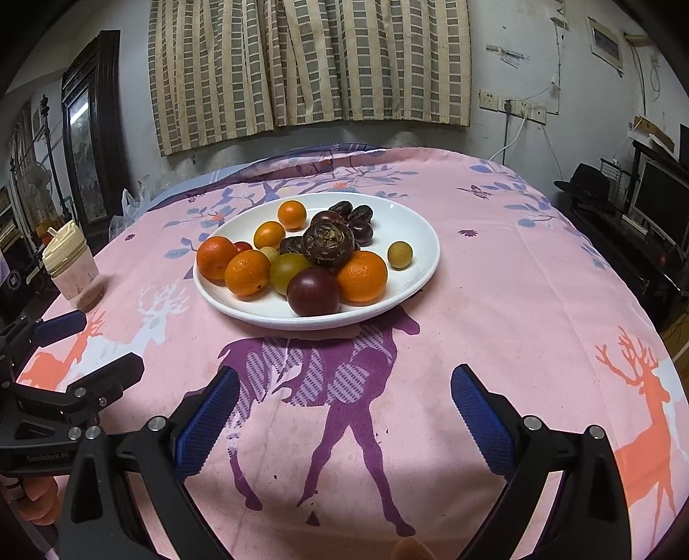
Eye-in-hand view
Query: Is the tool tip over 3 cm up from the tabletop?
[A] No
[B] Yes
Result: B
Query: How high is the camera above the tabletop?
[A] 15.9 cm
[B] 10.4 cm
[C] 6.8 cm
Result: A
